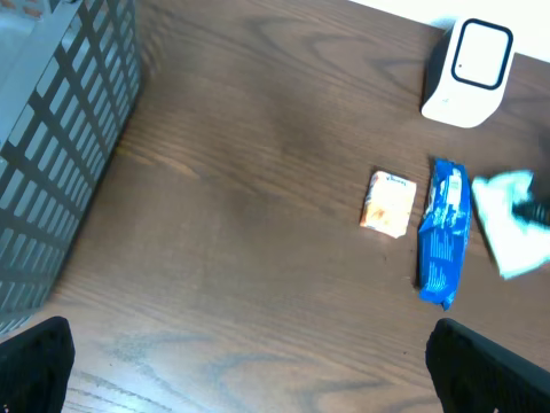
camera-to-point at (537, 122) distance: 592 millimeters
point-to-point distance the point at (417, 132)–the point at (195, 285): 376 millimeters
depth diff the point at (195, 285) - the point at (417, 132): -110 millimeters
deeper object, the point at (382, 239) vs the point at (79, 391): the point at (382, 239)
